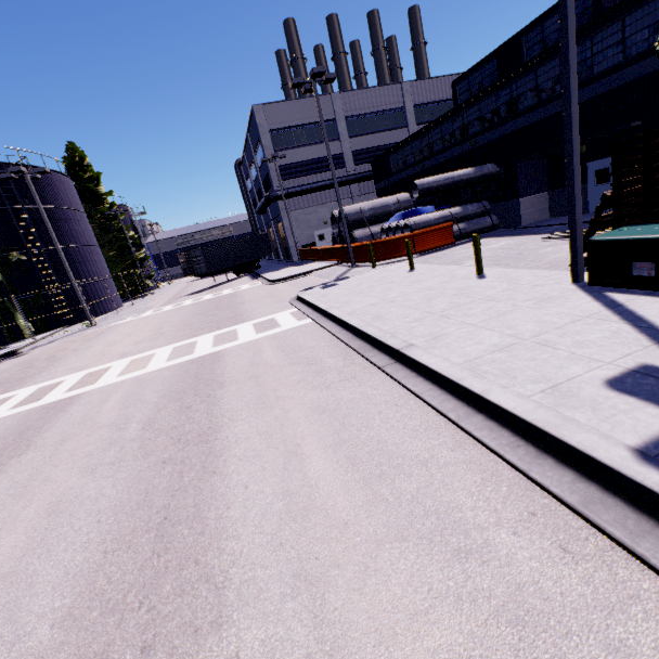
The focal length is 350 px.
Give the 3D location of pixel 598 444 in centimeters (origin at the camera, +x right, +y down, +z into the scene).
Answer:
(237, 101, 305)

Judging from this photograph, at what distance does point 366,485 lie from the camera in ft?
12.0

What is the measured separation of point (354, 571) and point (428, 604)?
61 centimetres

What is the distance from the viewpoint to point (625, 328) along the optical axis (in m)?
5.00

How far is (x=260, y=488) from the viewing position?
402cm

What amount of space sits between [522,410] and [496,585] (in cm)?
186

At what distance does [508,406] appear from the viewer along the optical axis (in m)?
3.88

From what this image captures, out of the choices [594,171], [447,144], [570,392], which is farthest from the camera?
[447,144]

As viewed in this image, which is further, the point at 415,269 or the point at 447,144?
the point at 447,144

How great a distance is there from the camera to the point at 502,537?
2.77 m

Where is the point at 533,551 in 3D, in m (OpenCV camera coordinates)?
(1.54, 1.66, 2.61)

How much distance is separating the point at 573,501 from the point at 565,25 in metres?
8.00

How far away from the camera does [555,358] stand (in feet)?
15.4

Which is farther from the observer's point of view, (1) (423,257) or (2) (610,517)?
(1) (423,257)

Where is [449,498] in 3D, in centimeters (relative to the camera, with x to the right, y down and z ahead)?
(113, 158, 325)

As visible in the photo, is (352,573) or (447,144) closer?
(352,573)

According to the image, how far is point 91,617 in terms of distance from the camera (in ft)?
9.74

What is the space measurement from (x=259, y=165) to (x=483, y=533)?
44249 mm

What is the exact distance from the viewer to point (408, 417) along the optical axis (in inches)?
183

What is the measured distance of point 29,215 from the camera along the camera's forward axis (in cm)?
2578

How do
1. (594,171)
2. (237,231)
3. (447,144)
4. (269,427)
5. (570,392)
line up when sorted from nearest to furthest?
(570,392) → (269,427) → (594,171) → (447,144) → (237,231)

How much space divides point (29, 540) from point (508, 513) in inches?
208

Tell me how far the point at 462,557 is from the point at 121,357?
1315 cm
